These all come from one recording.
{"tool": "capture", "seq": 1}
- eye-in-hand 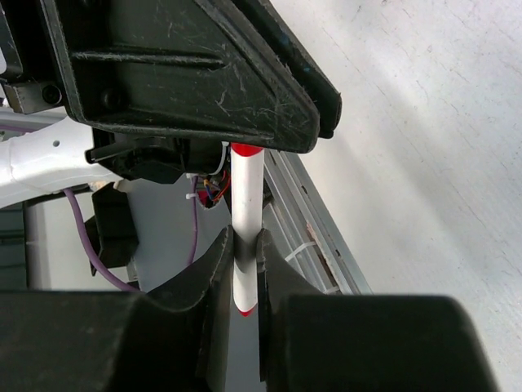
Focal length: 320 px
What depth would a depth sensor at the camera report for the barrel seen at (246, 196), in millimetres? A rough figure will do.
126
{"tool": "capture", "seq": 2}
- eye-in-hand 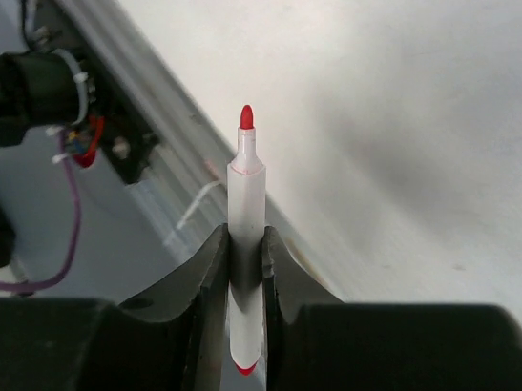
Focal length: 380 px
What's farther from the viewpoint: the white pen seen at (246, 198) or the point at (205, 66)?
point at (205, 66)
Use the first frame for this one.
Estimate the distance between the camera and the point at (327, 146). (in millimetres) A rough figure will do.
275
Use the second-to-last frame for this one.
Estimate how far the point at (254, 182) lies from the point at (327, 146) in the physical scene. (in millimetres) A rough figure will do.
166
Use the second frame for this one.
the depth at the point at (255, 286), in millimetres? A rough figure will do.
143
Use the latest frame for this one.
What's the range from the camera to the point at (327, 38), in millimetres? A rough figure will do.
193
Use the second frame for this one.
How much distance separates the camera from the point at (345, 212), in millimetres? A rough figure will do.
215
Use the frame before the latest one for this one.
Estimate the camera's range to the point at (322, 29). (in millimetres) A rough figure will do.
274
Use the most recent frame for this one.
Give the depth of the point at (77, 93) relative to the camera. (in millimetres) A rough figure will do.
320
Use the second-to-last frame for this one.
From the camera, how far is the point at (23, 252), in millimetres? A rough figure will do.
2125
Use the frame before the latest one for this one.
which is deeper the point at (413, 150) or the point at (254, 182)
point at (413, 150)
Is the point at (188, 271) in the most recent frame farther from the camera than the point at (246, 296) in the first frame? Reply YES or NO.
NO
